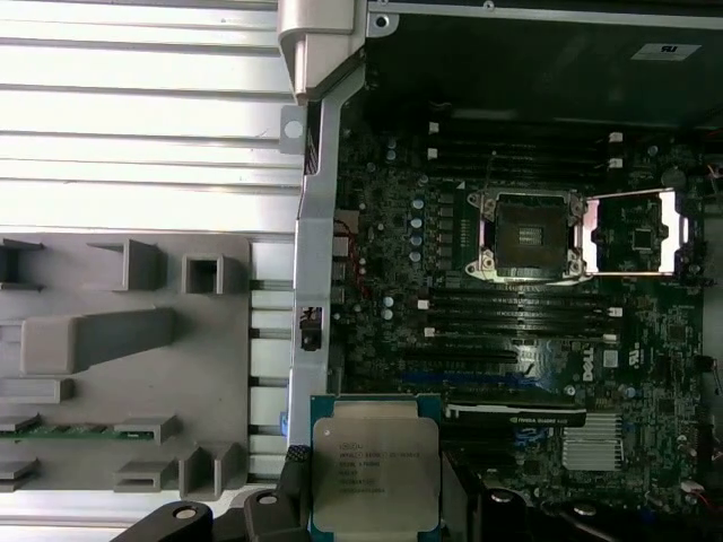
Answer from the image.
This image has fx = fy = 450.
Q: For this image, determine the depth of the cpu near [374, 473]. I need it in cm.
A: The cpu near [374, 473] lies at roughly 14.2 centimeters from the camera.
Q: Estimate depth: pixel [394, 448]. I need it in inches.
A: The distance from the camera to pixel [394, 448] is 5.6 inches.
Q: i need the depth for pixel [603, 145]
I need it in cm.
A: The range from the camera to pixel [603, 145] is 34.6 centimeters.
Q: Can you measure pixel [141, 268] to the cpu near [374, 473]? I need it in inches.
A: The distance from pixel [141, 268] to the cpu near [374, 473] is 10.8 inches.
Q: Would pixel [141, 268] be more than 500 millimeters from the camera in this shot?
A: No.
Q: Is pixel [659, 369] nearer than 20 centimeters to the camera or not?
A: No.
